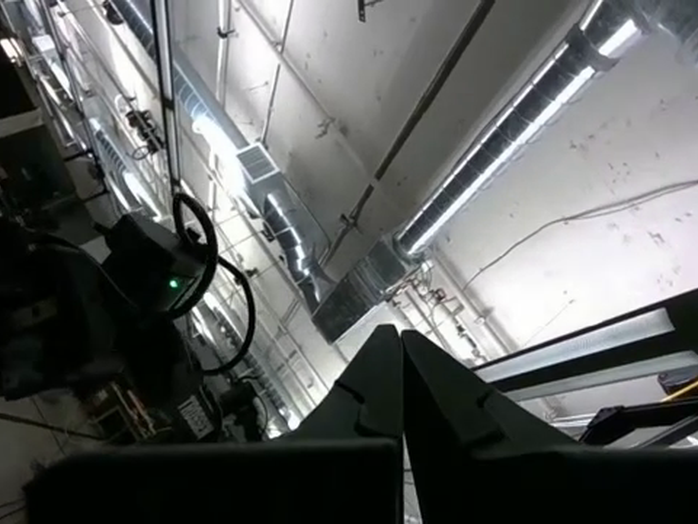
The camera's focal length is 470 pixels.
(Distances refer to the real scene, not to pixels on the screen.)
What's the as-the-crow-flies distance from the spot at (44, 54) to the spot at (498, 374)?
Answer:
538 cm
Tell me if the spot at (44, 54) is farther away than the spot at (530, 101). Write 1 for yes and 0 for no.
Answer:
1
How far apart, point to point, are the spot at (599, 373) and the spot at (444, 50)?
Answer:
169 cm
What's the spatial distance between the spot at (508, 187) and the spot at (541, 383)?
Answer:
109 cm
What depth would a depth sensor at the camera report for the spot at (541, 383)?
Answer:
195 cm
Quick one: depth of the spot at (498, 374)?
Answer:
224 cm
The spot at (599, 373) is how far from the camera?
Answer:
165 cm
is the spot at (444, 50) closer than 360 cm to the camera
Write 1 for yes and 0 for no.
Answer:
1
